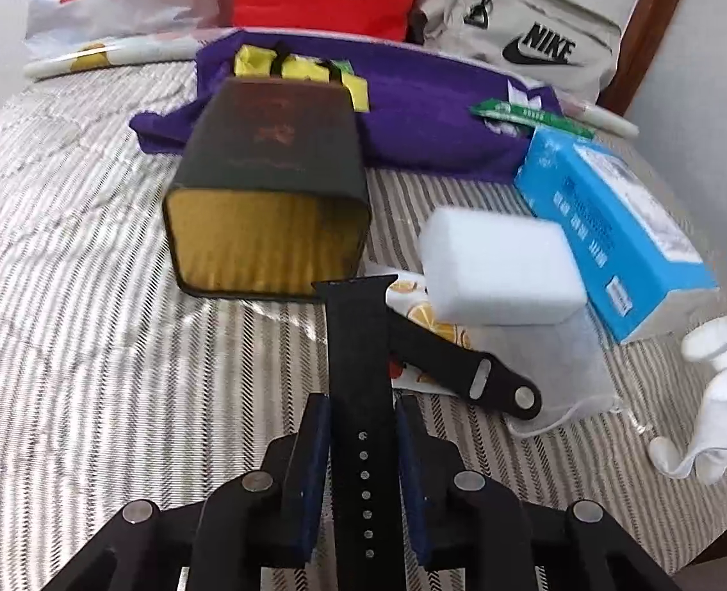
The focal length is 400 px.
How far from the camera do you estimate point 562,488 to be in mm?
147

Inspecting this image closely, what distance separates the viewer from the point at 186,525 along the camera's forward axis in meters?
0.070

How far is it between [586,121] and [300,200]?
55.3cm

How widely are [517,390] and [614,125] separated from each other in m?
0.564

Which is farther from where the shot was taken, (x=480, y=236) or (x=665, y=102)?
(x=665, y=102)

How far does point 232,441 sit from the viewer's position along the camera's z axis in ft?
0.448

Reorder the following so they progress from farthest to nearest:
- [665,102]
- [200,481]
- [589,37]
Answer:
[665,102] > [589,37] > [200,481]

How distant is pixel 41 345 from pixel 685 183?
0.855 meters

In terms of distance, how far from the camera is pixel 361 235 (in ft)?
0.501

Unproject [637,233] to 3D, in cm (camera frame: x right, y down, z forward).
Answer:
(16.1, -3.8, 18.8)

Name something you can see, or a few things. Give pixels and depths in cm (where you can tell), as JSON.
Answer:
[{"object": "grey striped bed cover", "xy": [15, 323]}, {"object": "thin grey pouch", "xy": [572, 361], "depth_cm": 19.3}, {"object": "metal stud", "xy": [524, 397], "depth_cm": 16.7}]

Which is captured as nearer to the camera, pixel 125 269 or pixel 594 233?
pixel 125 269

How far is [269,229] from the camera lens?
0.145 meters

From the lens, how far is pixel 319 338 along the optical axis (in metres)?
0.172

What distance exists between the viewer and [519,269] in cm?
17.2

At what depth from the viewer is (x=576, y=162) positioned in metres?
0.227

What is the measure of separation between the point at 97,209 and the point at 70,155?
8.7 centimetres

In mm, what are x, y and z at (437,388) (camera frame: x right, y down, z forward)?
(33, 41, 167)
